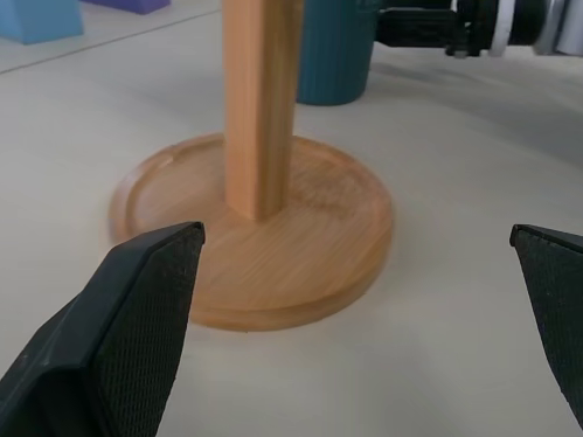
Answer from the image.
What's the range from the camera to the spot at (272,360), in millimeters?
161 millimeters
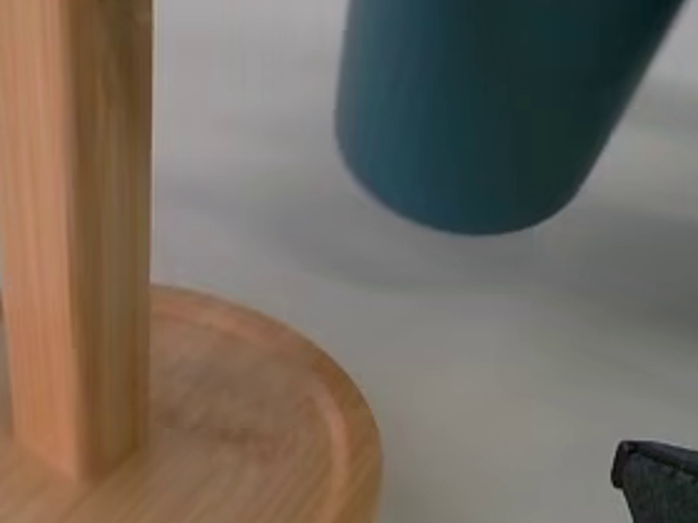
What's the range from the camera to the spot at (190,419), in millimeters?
212 millimeters
